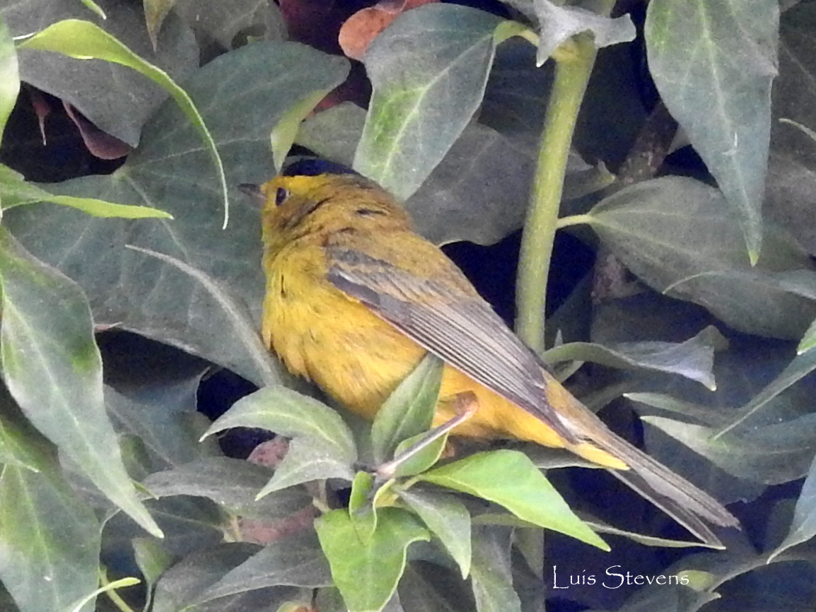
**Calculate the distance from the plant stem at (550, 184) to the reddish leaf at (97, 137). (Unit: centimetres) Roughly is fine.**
around 8 centimetres

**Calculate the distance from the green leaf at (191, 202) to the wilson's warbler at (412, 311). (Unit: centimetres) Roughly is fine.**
around 5 centimetres

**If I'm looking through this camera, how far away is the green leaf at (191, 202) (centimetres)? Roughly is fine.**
around 30 centimetres

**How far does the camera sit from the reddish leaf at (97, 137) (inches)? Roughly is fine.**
around 12 inches

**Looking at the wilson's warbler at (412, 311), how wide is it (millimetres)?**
around 33 millimetres

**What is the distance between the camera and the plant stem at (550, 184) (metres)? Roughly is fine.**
around 0.29 metres

